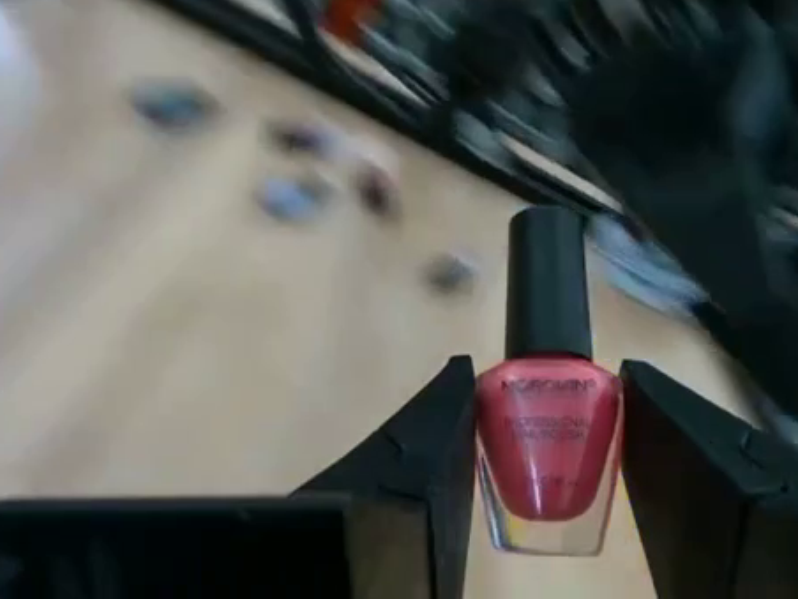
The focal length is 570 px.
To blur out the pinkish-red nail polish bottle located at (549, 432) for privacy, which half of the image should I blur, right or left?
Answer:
right
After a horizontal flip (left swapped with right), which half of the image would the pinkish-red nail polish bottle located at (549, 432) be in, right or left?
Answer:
left
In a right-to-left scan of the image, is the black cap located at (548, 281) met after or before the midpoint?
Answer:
before
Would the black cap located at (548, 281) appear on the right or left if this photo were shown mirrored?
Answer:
left
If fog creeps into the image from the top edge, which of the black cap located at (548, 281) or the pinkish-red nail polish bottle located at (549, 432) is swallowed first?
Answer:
the black cap
